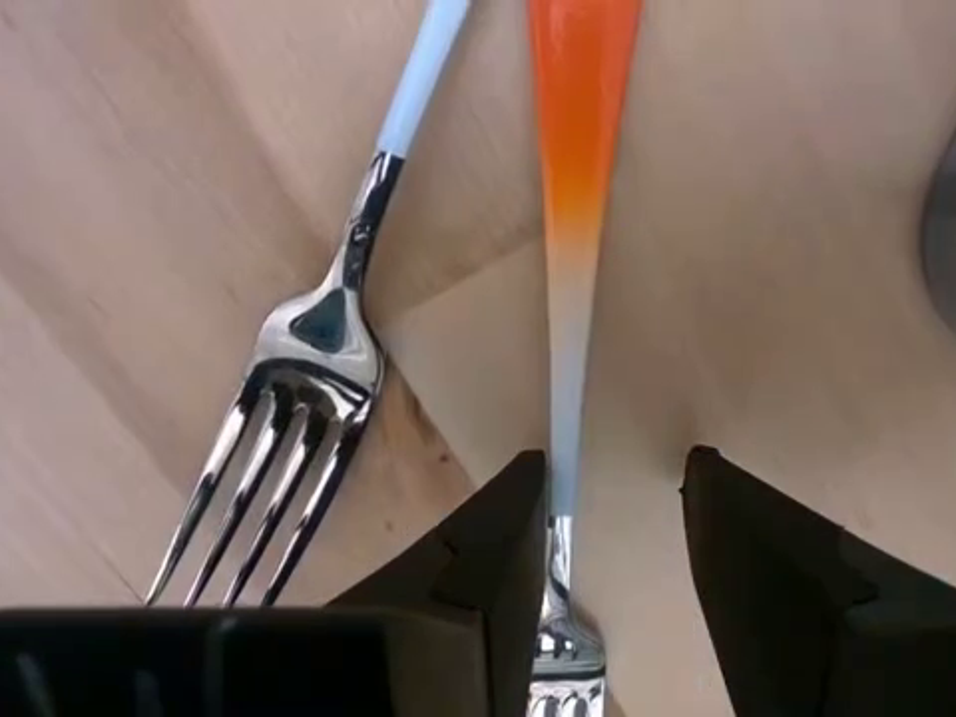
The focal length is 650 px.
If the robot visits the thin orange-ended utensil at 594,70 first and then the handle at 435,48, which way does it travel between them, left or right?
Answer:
Left
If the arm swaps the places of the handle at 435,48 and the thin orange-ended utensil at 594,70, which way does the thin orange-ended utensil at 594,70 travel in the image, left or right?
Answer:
Left
